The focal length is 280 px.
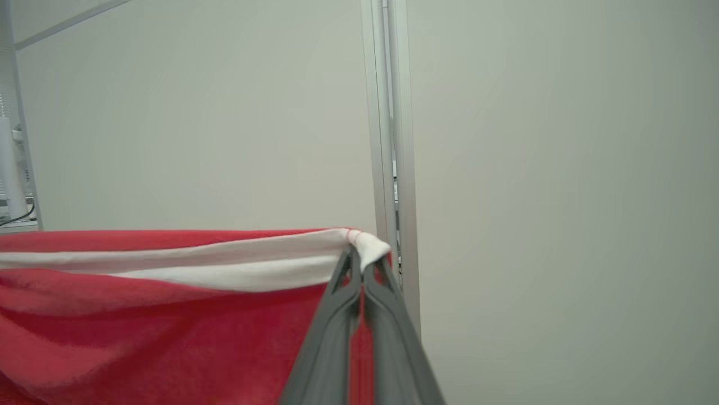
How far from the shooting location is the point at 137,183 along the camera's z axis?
677mm

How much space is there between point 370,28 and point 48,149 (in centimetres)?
96.7

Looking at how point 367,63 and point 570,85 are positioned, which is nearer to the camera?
point 570,85

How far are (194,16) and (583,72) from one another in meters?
0.73

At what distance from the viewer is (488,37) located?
42.6cm

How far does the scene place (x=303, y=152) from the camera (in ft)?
1.78

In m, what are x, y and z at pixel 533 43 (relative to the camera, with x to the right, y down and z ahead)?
(0.264, -0.272, 0.408)

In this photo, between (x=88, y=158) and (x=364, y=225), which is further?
(x=88, y=158)

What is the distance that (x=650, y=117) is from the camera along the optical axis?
14.66 inches

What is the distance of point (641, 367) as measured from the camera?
41.6 centimetres

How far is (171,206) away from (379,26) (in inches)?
23.64

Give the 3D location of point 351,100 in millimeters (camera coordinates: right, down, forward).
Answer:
(-14, -224, 503)

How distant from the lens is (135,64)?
62.7 cm

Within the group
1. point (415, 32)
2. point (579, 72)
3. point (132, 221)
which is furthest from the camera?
point (132, 221)

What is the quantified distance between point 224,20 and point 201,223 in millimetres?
432

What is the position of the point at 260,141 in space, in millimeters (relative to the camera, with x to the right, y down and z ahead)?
(-203, -169, 567)

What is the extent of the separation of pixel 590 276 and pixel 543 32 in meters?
0.38

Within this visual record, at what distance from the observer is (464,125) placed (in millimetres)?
453

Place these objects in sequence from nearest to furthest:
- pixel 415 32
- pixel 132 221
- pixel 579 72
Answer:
pixel 579 72
pixel 415 32
pixel 132 221

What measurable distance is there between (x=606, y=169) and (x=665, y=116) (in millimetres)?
101

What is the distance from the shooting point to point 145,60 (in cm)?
61.6

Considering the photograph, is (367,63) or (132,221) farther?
(132,221)

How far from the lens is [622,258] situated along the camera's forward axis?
0.41m
